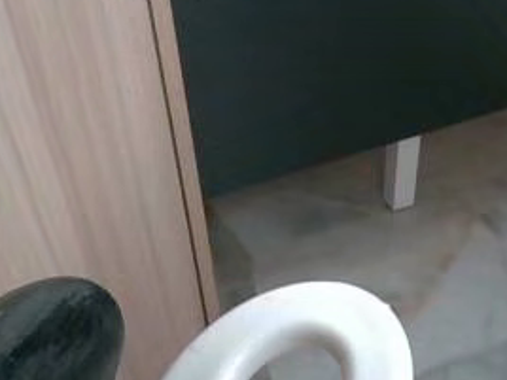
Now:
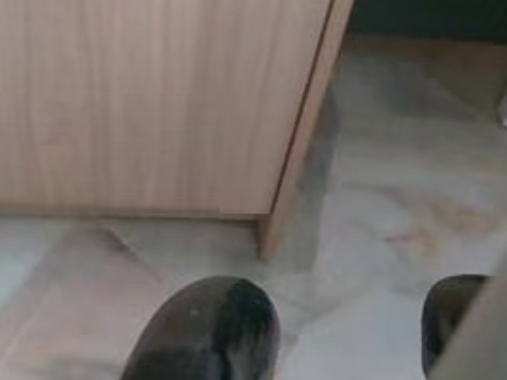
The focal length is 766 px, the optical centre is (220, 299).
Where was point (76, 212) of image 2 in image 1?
out of view
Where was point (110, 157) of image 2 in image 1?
hidden
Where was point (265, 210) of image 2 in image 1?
hidden
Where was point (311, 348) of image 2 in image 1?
out of view
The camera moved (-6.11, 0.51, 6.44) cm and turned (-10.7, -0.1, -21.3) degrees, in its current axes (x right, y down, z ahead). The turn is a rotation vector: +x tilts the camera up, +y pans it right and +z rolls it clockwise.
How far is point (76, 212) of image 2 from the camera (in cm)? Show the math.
Match in image 1: out of view, so can't triangulate
Depth by eye ~ 89.4 cm
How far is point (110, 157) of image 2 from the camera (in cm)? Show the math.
Match in image 1: hidden, so can't triangulate
Depth by eye ~ 76.6 cm
